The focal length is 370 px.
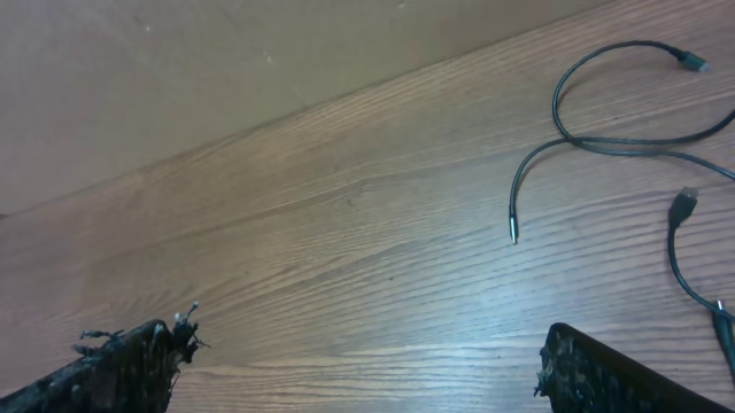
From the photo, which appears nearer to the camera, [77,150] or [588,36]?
[588,36]

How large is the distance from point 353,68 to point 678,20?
0.397 metres

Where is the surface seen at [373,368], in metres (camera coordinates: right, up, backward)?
(0.011, -0.190, -0.429)

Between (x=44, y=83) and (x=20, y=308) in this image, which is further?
(x=20, y=308)

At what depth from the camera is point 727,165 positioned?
36.5 cm

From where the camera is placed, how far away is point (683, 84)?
405 millimetres

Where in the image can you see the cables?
[565, 140]

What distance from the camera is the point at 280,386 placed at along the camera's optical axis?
0.466 meters

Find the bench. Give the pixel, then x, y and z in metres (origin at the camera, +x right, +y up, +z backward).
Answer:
(343, 230), at (-0.028, -0.034, -0.508)

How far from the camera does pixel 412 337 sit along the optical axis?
0.424 m

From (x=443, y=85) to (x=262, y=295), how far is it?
390 millimetres

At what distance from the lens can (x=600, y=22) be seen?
1.531ft

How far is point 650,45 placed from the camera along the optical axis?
43.3 cm

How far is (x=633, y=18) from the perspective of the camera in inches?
17.77

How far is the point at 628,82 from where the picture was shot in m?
0.428

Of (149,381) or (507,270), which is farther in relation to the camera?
(507,270)

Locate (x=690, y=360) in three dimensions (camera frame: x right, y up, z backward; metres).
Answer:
(0.289, -0.138, -0.327)

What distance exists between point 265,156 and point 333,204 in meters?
0.165

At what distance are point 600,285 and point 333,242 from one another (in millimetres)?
311
